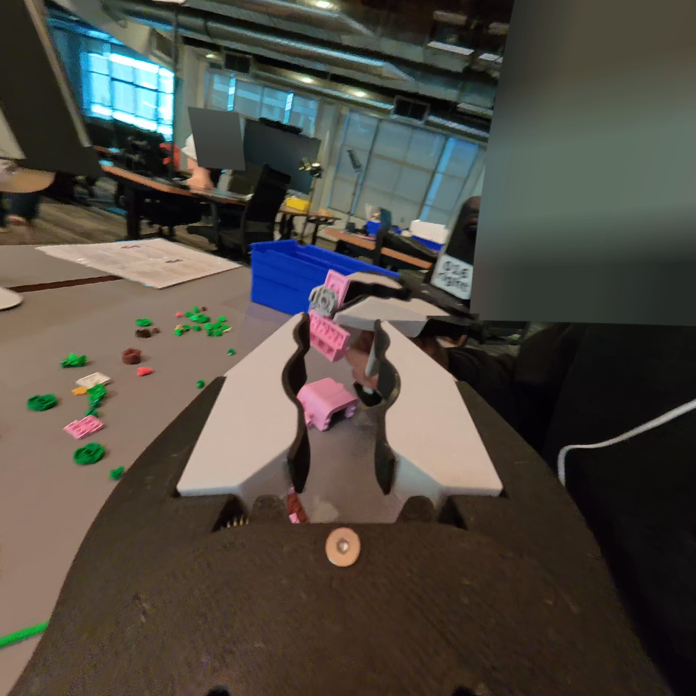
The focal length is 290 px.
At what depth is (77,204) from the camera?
3.63m

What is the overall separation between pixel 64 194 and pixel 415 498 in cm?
536.3

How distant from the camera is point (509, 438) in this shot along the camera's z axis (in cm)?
7.4

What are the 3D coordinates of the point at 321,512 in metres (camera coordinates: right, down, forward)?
(-0.020, 0.122, 0.217)

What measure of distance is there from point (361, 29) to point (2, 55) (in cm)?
501.4

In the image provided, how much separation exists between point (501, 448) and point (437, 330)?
5.28 inches

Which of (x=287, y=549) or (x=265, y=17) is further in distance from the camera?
(x=265, y=17)

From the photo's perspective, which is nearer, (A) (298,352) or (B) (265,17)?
(A) (298,352)

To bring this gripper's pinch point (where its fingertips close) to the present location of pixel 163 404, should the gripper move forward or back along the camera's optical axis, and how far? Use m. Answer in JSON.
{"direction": "forward", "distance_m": 0.112}

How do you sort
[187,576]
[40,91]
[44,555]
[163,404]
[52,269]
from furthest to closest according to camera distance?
[52,269] > [40,91] > [163,404] > [44,555] > [187,576]

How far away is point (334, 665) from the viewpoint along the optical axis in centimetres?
3.8

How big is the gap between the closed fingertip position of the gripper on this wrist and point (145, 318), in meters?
0.36

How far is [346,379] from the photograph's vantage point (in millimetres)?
396

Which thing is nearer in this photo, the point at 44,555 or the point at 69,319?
the point at 44,555

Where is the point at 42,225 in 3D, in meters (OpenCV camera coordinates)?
(-2.747, -1.102, 2.630)

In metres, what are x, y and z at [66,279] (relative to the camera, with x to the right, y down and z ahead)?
(-0.404, -0.099, 0.419)

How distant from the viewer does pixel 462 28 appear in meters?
3.35

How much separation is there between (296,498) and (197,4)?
21.785ft

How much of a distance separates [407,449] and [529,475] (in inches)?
1.06

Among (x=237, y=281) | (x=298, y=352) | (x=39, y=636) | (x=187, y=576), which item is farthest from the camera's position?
(x=237, y=281)

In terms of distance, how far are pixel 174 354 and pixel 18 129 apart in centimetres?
28.2

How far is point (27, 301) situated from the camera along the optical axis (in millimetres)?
345

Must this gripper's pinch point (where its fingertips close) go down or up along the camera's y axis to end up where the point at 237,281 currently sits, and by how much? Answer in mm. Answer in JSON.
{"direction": "up", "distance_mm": 129}

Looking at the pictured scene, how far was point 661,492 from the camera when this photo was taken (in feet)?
0.55

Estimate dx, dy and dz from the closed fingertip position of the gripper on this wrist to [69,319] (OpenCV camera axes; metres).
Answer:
(-0.323, -0.019, 0.185)

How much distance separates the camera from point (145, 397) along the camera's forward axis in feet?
0.88

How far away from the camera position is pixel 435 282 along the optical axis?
0.928 ft
